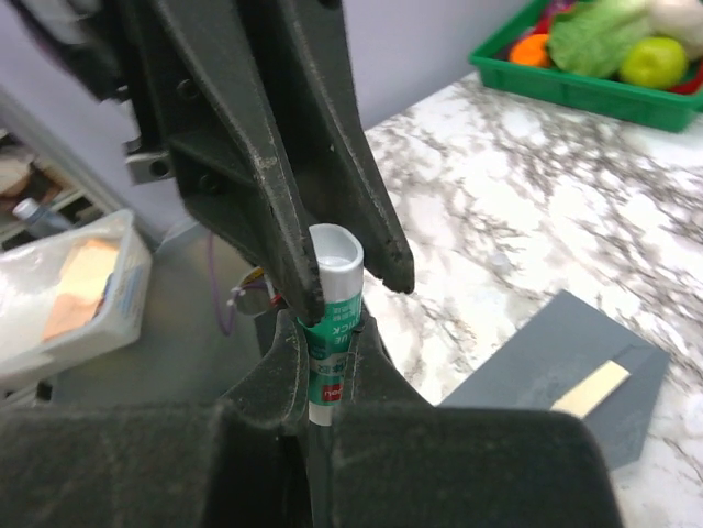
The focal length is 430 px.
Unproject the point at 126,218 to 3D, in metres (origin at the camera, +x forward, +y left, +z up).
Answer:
(0.763, 0.405, 0.085)

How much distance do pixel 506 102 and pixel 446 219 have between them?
271 millimetres

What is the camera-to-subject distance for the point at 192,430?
34mm

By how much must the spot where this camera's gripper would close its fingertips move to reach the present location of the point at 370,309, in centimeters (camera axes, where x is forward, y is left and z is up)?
(44.0, -2.8, -3.9)

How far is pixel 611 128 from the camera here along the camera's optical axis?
62.2 cm

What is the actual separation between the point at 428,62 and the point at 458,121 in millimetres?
158

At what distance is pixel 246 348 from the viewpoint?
2.046 ft

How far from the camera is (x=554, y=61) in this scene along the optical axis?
684 millimetres

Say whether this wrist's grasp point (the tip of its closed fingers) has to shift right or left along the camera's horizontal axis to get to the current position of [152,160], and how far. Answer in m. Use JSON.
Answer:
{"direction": "left", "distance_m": 0.063}

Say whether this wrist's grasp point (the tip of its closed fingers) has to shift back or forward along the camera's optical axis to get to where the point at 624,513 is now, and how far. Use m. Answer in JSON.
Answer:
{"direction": "forward", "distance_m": 0.216}

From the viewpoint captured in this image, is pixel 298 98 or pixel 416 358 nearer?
pixel 298 98

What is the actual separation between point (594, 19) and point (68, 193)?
234.8cm

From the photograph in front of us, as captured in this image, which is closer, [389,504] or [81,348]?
[389,504]

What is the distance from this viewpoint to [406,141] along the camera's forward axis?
0.777 meters

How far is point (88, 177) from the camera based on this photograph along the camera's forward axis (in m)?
0.737

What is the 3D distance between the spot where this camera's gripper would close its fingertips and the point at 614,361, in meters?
0.404

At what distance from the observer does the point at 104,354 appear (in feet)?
2.378

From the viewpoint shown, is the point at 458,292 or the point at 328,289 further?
the point at 458,292

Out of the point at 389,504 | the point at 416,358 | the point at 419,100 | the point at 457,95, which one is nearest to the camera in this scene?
the point at 389,504

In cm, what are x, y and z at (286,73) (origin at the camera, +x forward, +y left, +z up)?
(11.4, 1.8, 5.1)

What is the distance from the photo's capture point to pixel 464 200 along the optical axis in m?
0.644

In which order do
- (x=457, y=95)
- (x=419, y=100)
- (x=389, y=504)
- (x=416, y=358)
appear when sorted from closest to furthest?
1. (x=389, y=504)
2. (x=416, y=358)
3. (x=457, y=95)
4. (x=419, y=100)

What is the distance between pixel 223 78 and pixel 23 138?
0.755 m

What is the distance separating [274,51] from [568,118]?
0.678 meters

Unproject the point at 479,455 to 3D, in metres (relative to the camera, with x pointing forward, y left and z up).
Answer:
(0.032, -0.009, -0.014)

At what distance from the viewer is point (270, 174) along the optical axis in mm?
104

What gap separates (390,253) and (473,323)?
0.440 meters
